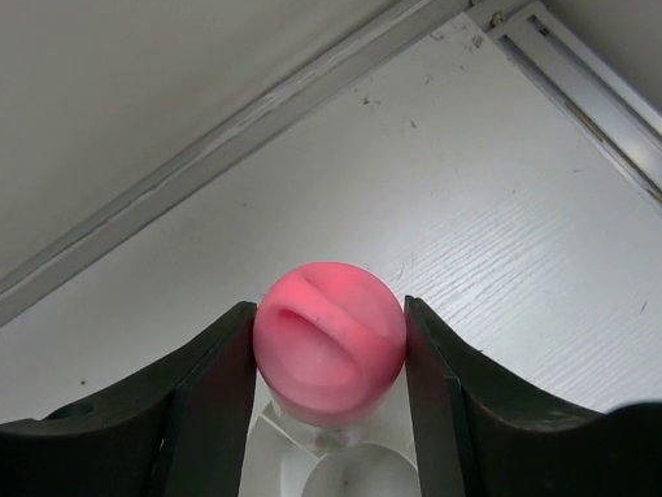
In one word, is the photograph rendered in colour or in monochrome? Colour
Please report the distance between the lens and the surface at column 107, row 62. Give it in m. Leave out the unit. 0.340
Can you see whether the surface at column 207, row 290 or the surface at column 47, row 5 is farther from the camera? surface at column 207, row 290
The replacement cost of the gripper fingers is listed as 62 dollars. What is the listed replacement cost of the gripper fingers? 62 dollars
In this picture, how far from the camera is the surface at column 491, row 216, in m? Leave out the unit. 0.369
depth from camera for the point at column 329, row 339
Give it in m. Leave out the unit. 0.131
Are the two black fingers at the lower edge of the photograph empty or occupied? Occupied, gripping an object
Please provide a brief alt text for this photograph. Rounded pink object between black gripper fingers
